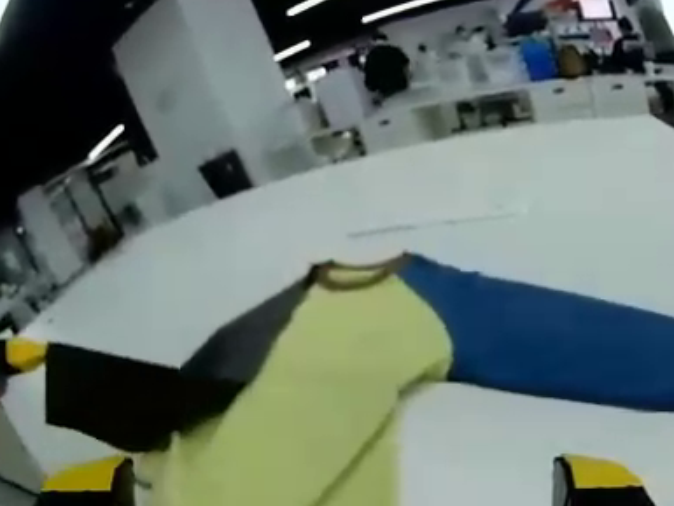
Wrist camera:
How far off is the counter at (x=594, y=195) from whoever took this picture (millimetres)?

459

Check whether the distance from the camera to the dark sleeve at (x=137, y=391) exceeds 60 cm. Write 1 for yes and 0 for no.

0

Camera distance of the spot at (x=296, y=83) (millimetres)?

5634

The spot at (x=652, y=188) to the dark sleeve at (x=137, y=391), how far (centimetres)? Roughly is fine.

73

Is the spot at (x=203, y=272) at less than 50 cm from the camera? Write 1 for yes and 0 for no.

0

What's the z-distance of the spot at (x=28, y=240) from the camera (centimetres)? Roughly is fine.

445

